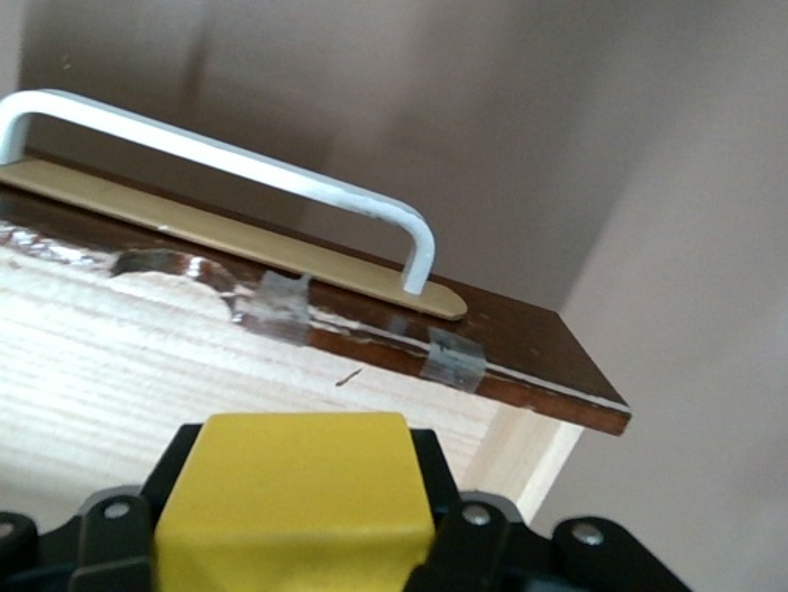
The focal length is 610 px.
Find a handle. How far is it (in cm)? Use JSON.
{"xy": [219, 156], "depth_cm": 21.5}
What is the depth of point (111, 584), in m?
0.089
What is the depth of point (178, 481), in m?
0.117
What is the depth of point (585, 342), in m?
0.409
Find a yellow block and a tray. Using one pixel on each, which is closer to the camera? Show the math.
Yellow block: pixel (291, 506), depth ~ 11.0 cm
Tray: pixel (38, 363), depth ~ 28.1 cm
Comparison: 11.0 < 28.1
Closer to the camera: yellow block
